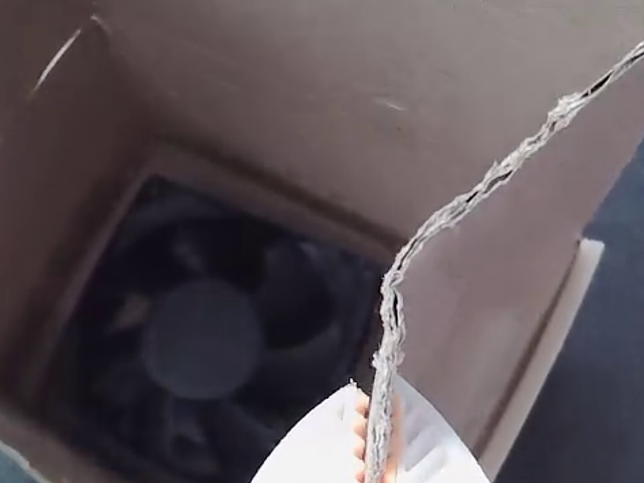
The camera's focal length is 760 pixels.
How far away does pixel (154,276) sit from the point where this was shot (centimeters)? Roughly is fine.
28 centimeters

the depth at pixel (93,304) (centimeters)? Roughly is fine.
28 centimeters

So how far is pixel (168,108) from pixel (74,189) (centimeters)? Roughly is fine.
5 centimeters

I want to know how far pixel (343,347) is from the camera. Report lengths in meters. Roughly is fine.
0.27 meters

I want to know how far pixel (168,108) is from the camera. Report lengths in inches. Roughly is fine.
11 inches

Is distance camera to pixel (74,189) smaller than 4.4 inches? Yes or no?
no

